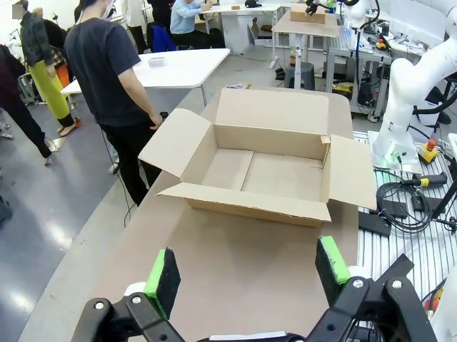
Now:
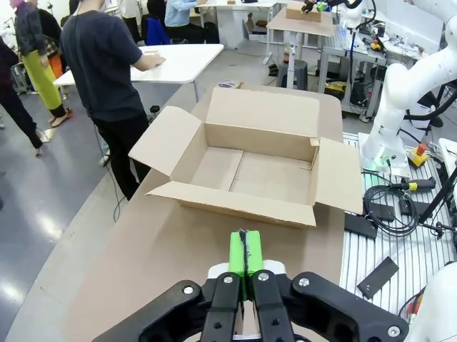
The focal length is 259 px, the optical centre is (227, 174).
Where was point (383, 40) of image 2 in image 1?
[388, 39]
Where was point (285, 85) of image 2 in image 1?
[292, 87]
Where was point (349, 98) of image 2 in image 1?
[357, 99]
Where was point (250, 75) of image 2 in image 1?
[257, 79]
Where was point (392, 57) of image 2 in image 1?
[397, 55]
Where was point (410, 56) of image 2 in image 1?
[415, 53]
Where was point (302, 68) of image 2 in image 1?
[309, 71]
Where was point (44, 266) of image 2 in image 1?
[55, 274]
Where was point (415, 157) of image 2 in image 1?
[426, 152]
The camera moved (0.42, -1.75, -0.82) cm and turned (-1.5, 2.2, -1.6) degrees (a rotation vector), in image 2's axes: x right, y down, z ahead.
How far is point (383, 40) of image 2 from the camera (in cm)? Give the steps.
Same point in image 1: (388, 39)
Lens distortion: too large to triangulate
Depth by eye ≈ 188.5 cm
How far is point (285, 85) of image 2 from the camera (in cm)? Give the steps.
Same point in image 1: (292, 87)
Lens distortion: too large to triangulate
Depth by eye ≈ 261.3 cm
